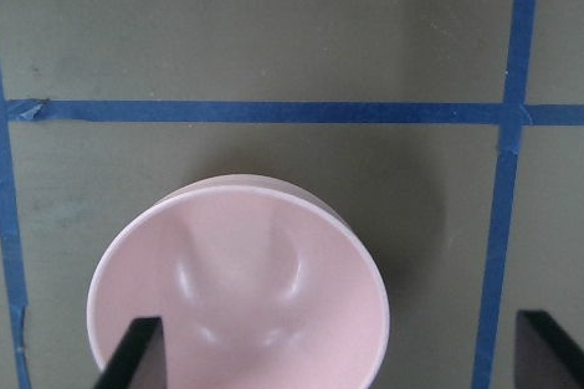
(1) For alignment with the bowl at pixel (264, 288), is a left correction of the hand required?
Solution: Yes.
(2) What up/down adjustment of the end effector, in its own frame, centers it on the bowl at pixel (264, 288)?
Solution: Down by 35 mm.
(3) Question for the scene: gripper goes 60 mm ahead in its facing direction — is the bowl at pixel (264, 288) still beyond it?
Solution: Yes.
